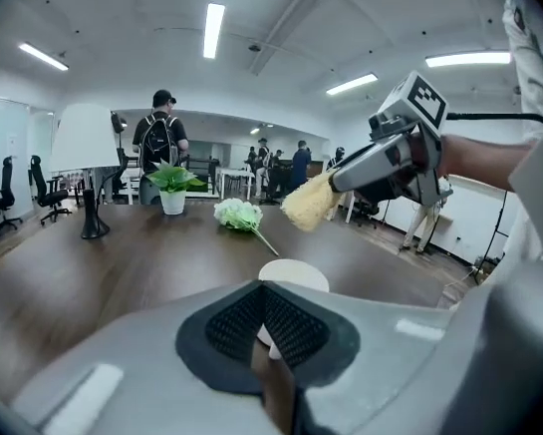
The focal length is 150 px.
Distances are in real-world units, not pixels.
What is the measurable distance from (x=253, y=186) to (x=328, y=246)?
3.425 meters

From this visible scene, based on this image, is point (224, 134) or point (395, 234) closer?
point (395, 234)

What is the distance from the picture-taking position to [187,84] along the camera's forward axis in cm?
228.7

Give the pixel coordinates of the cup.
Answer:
(293,273)

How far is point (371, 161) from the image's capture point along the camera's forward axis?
0.136m

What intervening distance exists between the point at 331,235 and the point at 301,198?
0.428 meters

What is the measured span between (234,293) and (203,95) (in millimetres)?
3971

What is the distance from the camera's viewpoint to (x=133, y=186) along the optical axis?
2.469 m

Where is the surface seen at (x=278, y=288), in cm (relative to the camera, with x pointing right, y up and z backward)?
(0.5, -5.0, -10.1)

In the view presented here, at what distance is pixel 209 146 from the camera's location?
12.328 feet

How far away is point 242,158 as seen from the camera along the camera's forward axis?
4243 millimetres

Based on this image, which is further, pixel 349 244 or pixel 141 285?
pixel 349 244

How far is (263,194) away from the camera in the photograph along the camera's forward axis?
358.4 centimetres

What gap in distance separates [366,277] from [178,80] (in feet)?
13.924

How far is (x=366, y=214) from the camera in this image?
10.415ft

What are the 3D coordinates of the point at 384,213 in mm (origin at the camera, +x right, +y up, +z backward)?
(2636, 65, -3129)

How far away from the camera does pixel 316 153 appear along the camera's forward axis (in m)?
4.653

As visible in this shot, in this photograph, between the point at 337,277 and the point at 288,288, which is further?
the point at 337,277
